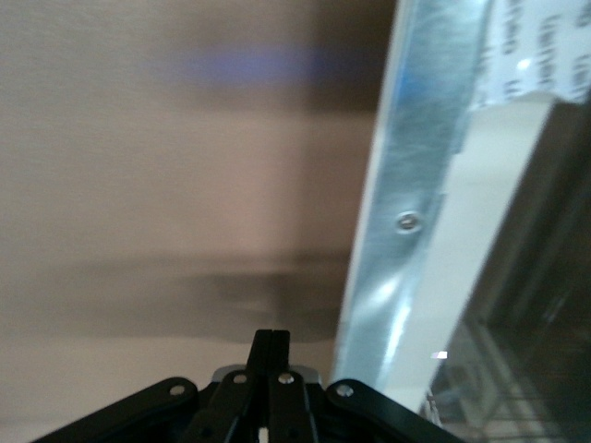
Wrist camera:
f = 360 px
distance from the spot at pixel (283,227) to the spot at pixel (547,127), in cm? 9.7 cm
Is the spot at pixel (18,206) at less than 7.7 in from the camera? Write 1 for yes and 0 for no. 1
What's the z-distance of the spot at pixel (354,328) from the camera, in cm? 12.0 cm
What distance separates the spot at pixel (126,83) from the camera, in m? 0.105 m
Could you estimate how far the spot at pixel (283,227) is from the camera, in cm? 13.4 cm
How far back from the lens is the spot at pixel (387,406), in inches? 3.7 in
